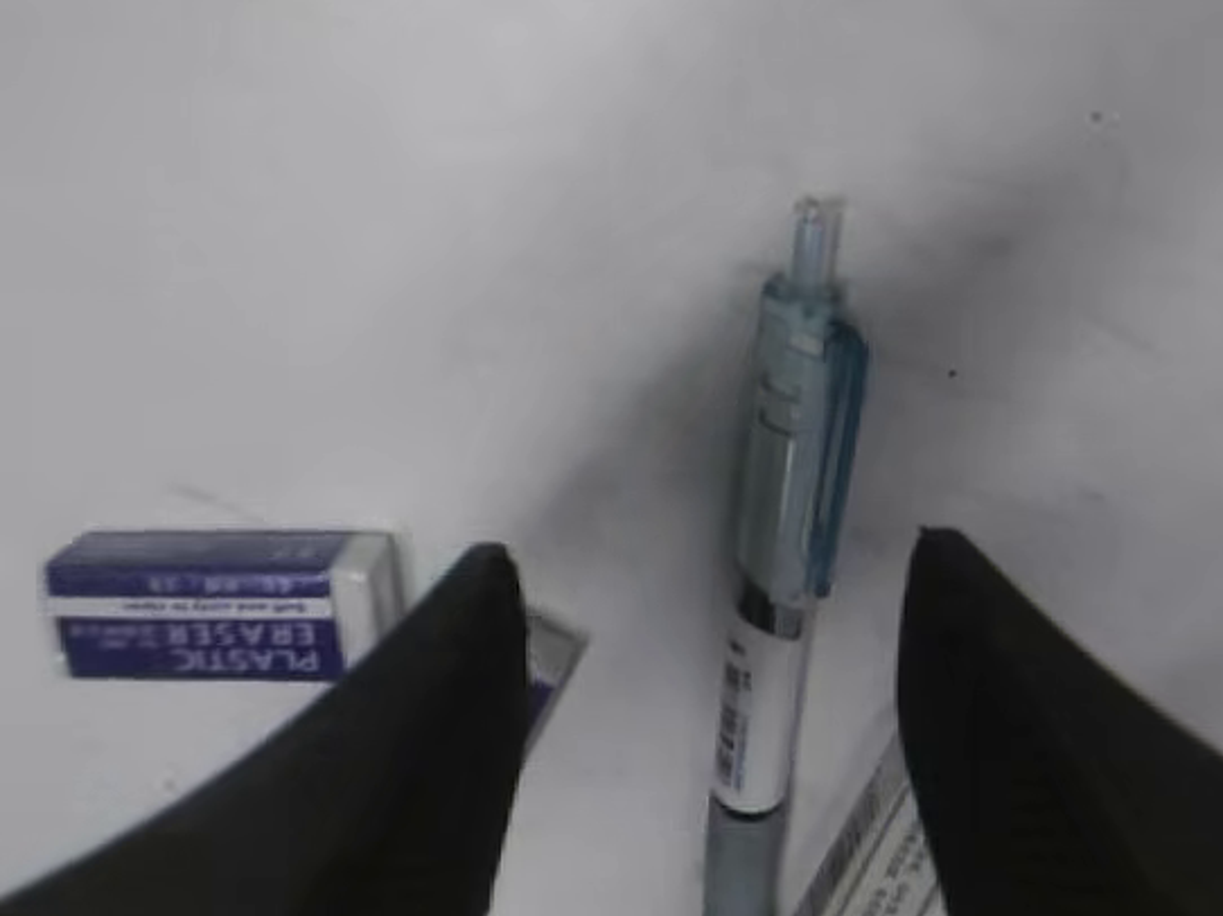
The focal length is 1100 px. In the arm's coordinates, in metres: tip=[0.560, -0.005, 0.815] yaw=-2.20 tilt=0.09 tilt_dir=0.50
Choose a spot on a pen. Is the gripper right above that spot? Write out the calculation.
Pen: at (779, 481)
Going straight down, the gripper lands at: (733, 481)
Offset right in the picture ≈ 0.007 m
Offset up in the picture ≈ 0.001 m
Picture right, in the arm's axes = (cos(yaw), sin(yaw)) = (cos(-2.20), sin(-2.20)) = (-0.589, -0.808)
Picture up, in the arm's axes = (-sin(yaw), cos(yaw)) = (0.808, -0.589)
Move = offset right × picture right + offset up × picture up = 0.007 × (-0.589, -0.808) + 0.001 × (0.808, -0.589) = (-0.003, -0.006) m
Goal = tip + move = (0.560, -0.005) + (-0.003, -0.006) = (0.557, -0.011) m
Distance to move = √((-0.003)² + (-0.006)²) = 0.007 m
Lined up (within 0.02 m)? 0.007 < 0.02, so yes
